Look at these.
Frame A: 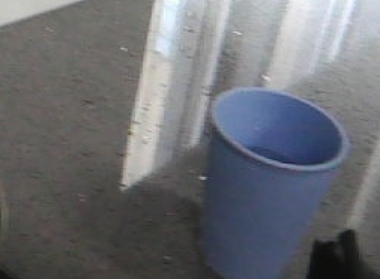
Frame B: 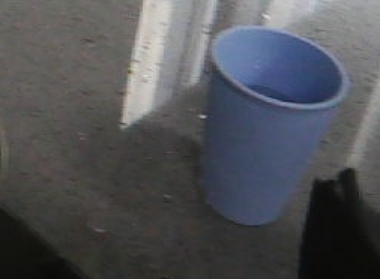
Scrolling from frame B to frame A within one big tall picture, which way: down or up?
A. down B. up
B.

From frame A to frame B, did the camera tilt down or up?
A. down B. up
A.

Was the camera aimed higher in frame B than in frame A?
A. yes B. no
B.

